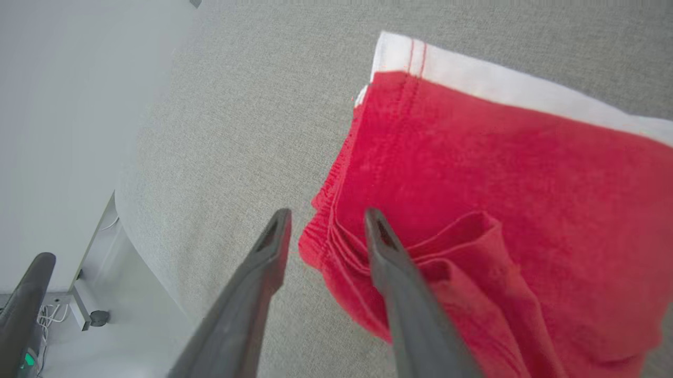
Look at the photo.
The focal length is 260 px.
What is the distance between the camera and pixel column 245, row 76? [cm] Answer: 26.2 centimeters.
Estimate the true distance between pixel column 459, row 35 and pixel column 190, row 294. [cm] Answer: 30.9 centimeters.
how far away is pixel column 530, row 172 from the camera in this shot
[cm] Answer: 12.6 centimeters.
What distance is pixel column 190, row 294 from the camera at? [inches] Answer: 9.7 inches.
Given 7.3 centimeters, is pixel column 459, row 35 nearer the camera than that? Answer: No.
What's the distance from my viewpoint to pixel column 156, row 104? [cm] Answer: 36.4 centimeters.
